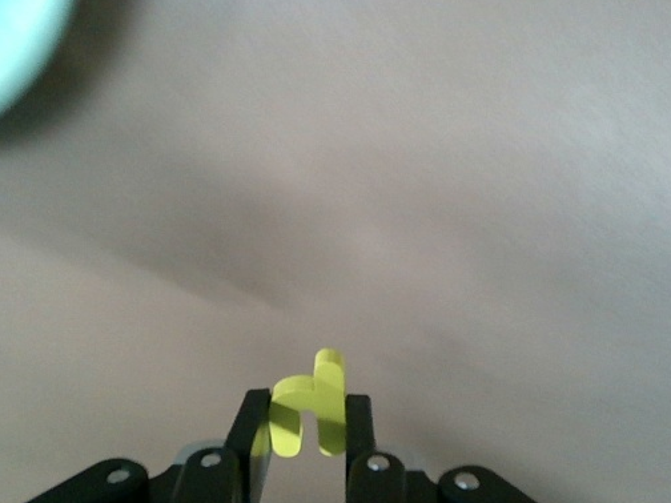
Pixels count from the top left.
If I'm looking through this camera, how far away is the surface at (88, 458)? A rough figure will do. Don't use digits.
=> Twenty-eight centimetres
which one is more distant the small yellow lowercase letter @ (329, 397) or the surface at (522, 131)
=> The surface at (522, 131)
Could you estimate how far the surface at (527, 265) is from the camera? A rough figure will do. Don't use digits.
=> Twenty-two centimetres
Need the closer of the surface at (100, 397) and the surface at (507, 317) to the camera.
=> The surface at (507, 317)
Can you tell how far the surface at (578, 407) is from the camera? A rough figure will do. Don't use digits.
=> Twenty-four centimetres
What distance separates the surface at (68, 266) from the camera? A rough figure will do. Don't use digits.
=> Twenty-four centimetres
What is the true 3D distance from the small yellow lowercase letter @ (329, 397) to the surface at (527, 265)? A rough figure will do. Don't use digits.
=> Twelve centimetres
